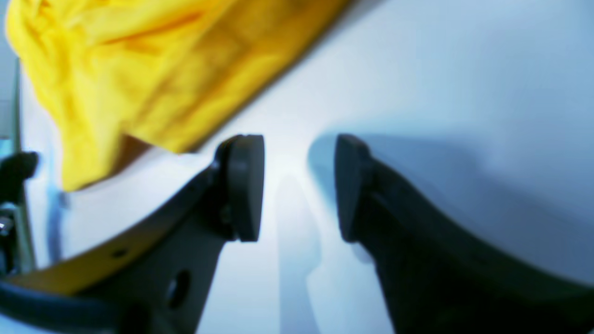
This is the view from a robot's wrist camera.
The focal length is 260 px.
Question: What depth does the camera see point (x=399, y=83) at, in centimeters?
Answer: Looks like 11.8 centimeters.

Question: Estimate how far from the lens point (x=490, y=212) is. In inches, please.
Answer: Depth: 4.0 inches.

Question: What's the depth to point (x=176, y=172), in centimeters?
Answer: 21.2 centimeters.

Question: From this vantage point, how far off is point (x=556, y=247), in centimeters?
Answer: The camera is 9.2 centimeters from point (x=556, y=247).

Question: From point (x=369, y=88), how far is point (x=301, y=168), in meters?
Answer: Looks like 0.056 meters.

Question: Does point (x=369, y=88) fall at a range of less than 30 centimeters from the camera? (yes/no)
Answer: yes

